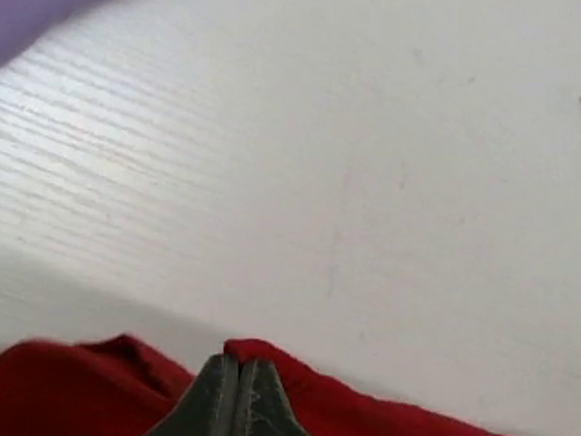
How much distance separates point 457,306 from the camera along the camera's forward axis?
35.9 centimetres

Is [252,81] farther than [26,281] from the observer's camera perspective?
Yes

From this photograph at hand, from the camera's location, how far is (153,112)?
0.270m

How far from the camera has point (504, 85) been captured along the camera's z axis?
1.227ft

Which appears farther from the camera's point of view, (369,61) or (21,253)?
(369,61)

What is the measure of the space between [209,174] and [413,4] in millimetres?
131

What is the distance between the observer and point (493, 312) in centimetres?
37.4

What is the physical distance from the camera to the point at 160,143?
272mm

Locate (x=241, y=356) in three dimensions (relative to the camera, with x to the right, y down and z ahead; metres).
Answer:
(-0.020, 0.056, 0.287)

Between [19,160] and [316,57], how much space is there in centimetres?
13.1

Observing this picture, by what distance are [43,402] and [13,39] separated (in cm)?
12.1

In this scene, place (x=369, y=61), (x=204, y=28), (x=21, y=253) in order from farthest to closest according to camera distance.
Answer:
(x=369, y=61)
(x=204, y=28)
(x=21, y=253)

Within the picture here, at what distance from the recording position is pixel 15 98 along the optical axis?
24.3 cm

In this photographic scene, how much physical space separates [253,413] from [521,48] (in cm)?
32.1

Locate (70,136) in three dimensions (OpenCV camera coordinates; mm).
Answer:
(-77, -28, 253)

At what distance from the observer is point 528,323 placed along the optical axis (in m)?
0.389

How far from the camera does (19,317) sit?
242 millimetres

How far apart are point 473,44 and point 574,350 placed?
0.183 metres

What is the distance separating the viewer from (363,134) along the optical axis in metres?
0.325

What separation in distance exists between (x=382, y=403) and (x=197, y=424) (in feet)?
0.785

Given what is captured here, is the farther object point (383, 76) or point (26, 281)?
point (383, 76)

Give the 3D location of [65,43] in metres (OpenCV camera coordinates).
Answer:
(-0.078, -0.060, 0.252)

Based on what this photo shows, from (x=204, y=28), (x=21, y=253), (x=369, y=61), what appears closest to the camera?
(x=21, y=253)
